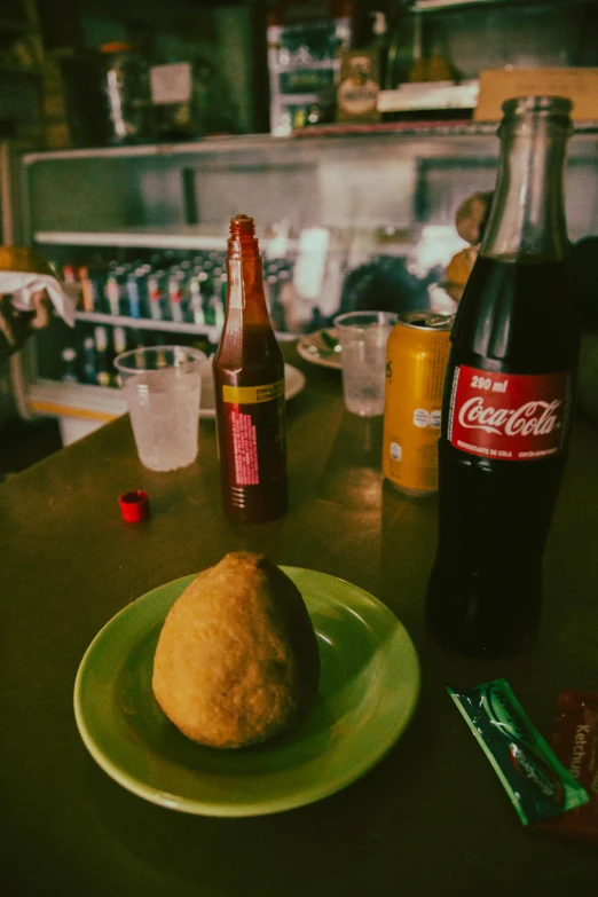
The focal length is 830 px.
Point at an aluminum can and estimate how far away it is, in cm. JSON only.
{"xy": [415, 399], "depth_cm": 53.3}
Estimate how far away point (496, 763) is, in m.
0.363
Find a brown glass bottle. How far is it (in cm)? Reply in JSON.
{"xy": [250, 390], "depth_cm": 51.7}
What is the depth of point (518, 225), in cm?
39.0
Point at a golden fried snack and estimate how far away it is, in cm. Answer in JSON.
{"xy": [237, 655], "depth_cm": 35.7}
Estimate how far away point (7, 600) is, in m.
0.490
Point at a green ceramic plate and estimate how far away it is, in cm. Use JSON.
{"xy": [277, 763], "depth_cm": 35.4}
